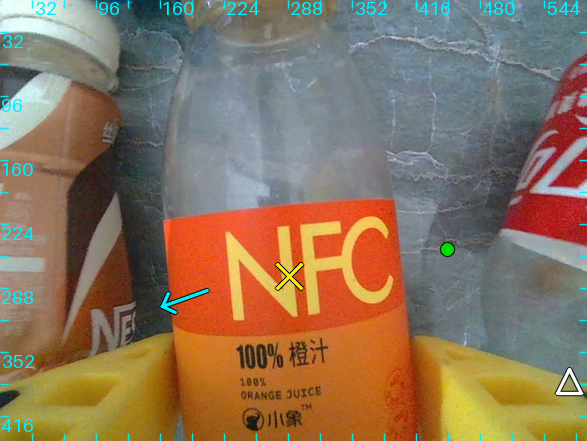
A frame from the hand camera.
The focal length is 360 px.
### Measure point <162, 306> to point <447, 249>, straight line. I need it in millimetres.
100 millimetres

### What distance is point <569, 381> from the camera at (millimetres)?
66 millimetres

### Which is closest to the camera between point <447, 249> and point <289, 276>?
Point <289, 276>

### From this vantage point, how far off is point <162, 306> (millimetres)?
126 millimetres

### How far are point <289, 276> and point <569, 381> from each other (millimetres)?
56 millimetres

